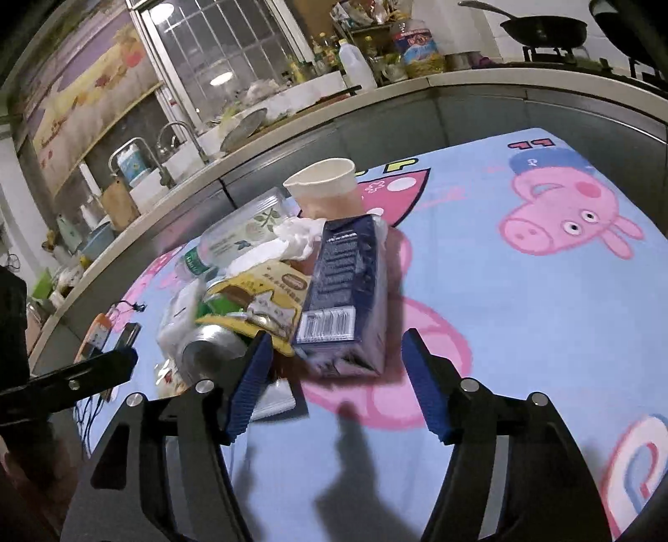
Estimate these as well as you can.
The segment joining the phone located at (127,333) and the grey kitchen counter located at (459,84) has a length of 1.038 m.
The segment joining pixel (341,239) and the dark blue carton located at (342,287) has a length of 0.051 m.
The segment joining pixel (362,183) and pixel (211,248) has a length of 0.240 m.
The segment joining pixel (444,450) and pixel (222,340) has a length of 0.143 m.
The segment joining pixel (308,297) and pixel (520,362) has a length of 0.136 m.
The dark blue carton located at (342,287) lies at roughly 0.150 m from the camera.
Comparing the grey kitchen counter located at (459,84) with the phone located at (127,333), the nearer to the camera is the phone.
